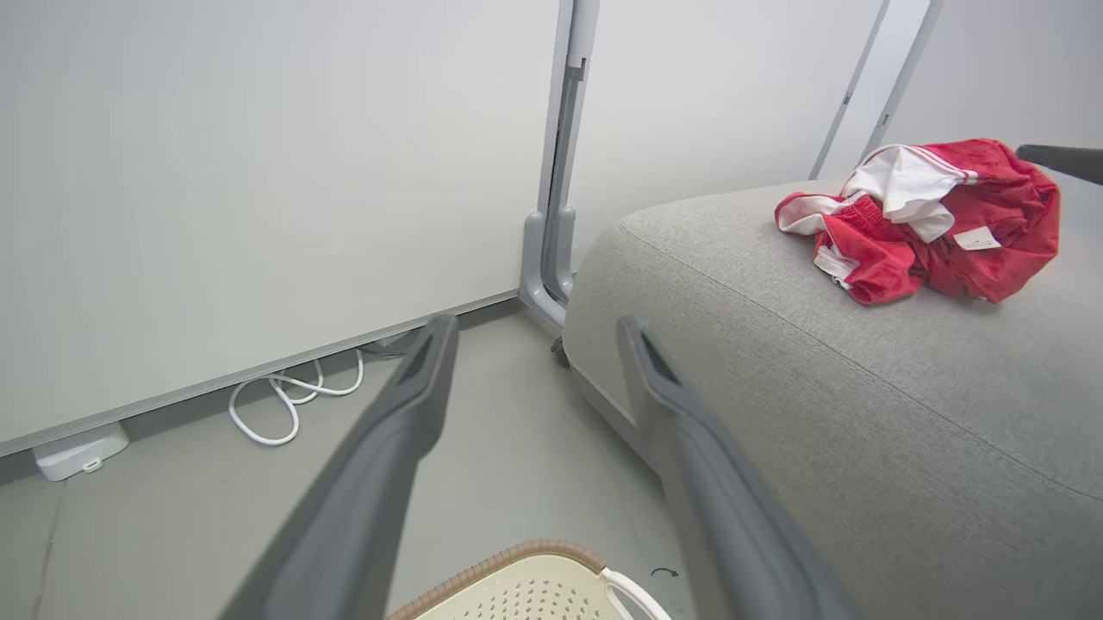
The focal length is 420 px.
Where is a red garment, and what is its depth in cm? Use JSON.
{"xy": [932, 196], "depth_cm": 35.1}
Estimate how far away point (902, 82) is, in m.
1.146
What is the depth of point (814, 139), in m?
1.311
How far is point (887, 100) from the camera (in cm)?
119.0
